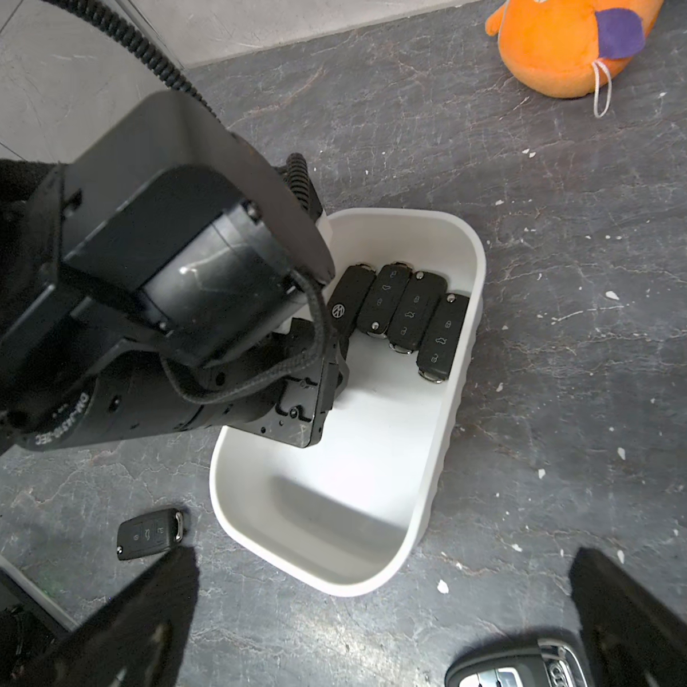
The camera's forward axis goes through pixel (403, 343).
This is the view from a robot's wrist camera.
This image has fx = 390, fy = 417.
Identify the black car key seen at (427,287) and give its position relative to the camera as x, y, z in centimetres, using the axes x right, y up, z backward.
[3.1, 4.3, -31.7]
